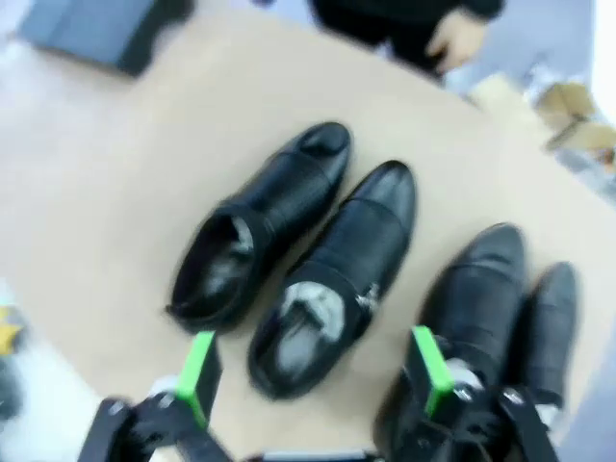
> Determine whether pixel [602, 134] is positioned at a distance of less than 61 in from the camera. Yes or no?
yes
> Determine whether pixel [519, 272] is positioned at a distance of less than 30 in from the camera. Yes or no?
yes
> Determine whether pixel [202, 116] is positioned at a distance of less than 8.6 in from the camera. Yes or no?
no
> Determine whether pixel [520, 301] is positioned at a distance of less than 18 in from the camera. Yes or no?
yes
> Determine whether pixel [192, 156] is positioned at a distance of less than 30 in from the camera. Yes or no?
yes
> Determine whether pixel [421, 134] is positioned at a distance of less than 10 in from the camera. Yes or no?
no
